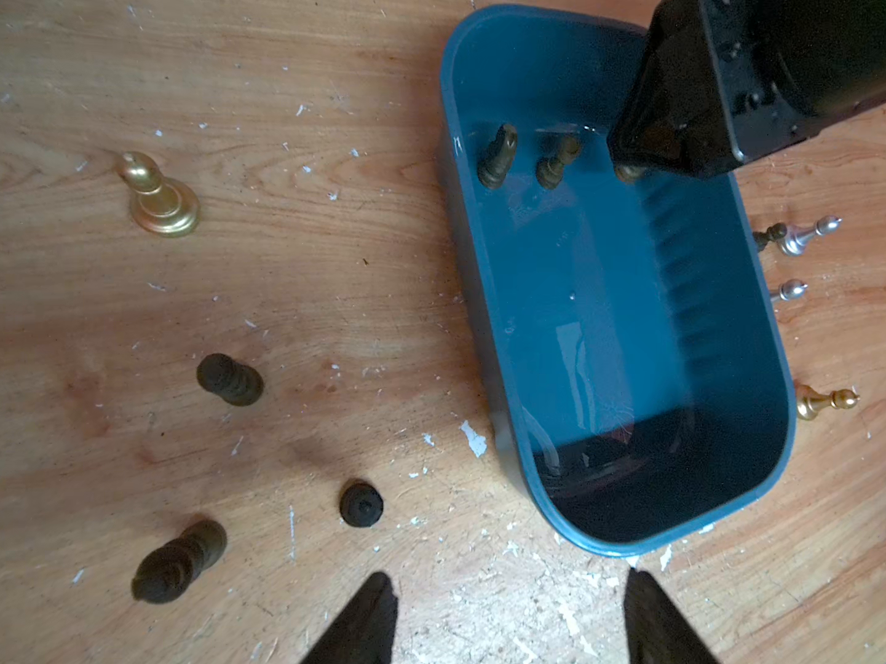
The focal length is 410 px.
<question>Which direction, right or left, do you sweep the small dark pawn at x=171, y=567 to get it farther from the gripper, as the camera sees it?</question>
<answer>left</answer>
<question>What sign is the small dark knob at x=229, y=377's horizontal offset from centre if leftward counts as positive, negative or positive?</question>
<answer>positive</answer>
